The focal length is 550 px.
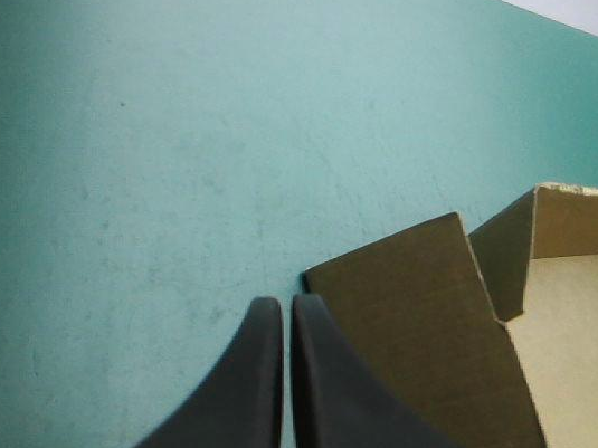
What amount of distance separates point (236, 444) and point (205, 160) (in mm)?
305

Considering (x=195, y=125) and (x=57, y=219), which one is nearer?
(x=57, y=219)

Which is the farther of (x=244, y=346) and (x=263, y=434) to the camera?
(x=244, y=346)

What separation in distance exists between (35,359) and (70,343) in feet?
0.06

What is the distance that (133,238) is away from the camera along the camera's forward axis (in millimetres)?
316

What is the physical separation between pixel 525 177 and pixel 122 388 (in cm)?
40.0

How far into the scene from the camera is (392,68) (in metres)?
0.50

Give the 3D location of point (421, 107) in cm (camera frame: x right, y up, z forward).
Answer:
(11.0, 10.4, 49.3)

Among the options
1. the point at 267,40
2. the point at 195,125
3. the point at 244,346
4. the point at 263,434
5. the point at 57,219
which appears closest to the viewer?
the point at 263,434

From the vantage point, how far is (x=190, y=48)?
1.302ft

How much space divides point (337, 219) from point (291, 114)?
0.295 ft

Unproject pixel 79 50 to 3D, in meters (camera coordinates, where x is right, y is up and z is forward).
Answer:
(-0.143, 0.113, 0.353)

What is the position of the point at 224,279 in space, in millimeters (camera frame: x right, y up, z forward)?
(-45, -33, 331)

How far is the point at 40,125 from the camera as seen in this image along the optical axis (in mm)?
318

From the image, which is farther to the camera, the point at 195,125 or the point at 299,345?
the point at 195,125

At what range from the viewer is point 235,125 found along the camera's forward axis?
1.264ft

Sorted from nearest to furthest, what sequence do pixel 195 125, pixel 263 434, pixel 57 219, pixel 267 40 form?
pixel 263 434, pixel 57 219, pixel 195 125, pixel 267 40

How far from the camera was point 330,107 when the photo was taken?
0.44m

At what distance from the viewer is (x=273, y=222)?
36.5 centimetres

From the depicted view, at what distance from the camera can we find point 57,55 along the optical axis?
0.34 meters

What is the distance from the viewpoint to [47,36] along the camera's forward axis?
34.6cm

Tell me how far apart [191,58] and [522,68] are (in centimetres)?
38.5

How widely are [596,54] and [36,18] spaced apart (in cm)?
65.3
